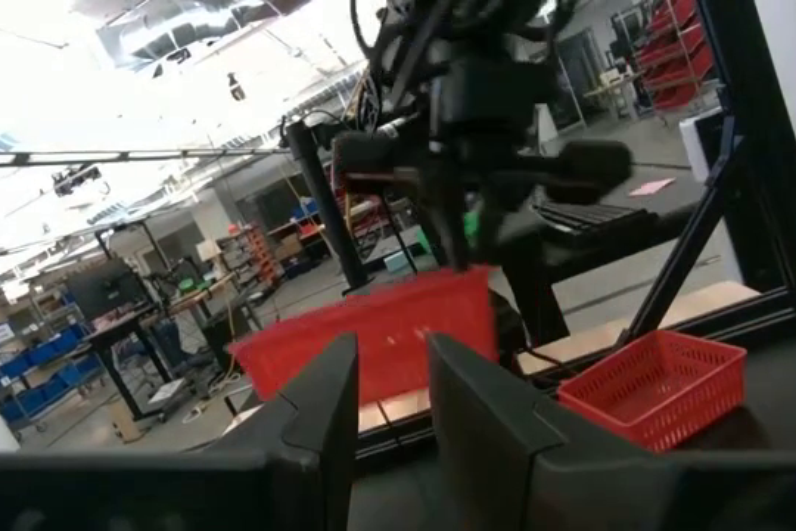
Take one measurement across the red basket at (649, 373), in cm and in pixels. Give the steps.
Physical span: about 12.2 cm
Edge pixels: (632, 342), (688, 436)
Apparent span = sqrt((688 - 632)^2 + (436 - 342)^2) = 109 px
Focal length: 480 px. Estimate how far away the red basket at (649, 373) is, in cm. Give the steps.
Depth = focal length * physical span / apparent span = 480 * 12.2 / 109 = 53.7 cm
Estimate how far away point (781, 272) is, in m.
0.55
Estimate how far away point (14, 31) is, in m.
3.35
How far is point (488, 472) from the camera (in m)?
0.07
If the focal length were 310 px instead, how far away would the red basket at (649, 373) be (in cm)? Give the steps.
Depth = focal length * physical span / apparent span = 310 * 12.2 / 109 = 34.7 cm
